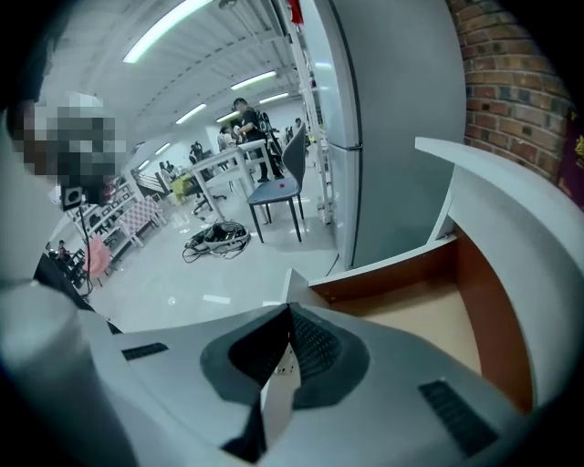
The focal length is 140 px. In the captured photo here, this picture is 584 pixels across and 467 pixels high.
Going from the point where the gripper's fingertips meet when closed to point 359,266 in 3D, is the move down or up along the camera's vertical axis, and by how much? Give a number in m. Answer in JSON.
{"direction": "down", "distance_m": 0.136}

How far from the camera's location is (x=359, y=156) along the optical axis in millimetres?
393

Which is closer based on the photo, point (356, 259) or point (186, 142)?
point (356, 259)

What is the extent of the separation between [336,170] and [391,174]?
0.251m

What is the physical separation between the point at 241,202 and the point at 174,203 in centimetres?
293.1

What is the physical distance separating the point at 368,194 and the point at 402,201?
0.167 meters

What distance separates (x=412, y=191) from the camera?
435mm

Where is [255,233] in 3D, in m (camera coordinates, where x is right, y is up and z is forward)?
(-0.338, 0.008, 1.303)

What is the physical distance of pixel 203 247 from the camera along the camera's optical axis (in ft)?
3.911

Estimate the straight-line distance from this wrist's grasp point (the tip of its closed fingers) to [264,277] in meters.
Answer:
0.849

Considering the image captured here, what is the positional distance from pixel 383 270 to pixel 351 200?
0.367m

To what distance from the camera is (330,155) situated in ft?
2.131

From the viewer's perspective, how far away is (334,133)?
1.519 ft

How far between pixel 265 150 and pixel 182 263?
5.053ft

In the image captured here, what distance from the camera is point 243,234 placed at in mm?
1231

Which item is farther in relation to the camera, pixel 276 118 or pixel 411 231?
pixel 276 118

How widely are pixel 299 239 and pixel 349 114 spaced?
0.868m

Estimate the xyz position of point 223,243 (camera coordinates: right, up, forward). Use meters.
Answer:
(-0.602, -0.073, 1.148)

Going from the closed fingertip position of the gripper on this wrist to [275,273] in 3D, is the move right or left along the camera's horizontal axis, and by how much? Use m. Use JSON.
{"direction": "left", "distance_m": 0.101}

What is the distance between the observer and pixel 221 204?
217.5cm

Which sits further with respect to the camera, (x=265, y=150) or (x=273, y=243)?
(x=265, y=150)

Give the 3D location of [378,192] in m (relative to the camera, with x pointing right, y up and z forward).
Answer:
(0.334, 0.161, 0.464)

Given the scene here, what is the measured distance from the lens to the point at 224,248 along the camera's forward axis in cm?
117.5

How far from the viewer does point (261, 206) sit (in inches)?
51.16

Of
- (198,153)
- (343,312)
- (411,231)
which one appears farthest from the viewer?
(198,153)

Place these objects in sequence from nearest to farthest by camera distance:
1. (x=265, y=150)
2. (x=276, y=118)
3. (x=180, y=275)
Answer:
(x=180, y=275)
(x=265, y=150)
(x=276, y=118)

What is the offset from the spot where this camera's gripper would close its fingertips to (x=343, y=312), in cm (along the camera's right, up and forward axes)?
(12.3, -11.8, 16.2)
